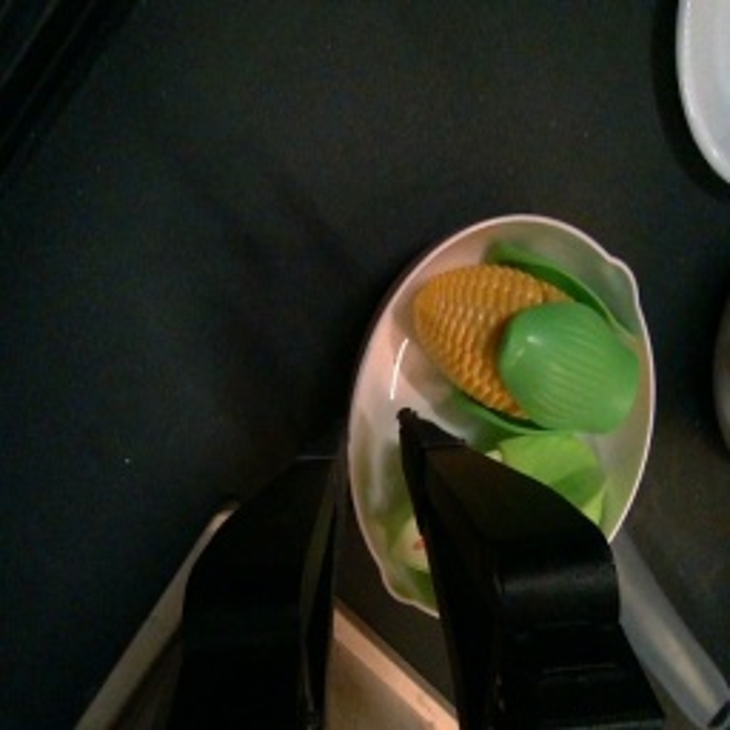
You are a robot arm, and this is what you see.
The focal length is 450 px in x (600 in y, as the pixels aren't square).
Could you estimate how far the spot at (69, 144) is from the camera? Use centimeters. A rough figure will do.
~15 cm.
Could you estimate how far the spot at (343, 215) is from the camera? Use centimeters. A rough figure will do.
~17 cm.
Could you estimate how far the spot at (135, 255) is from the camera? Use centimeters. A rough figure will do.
~16 cm.
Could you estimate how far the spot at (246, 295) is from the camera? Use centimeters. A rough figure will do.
~17 cm.
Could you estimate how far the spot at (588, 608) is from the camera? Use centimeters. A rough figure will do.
~7 cm.
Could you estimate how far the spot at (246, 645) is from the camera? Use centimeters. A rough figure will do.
~7 cm.
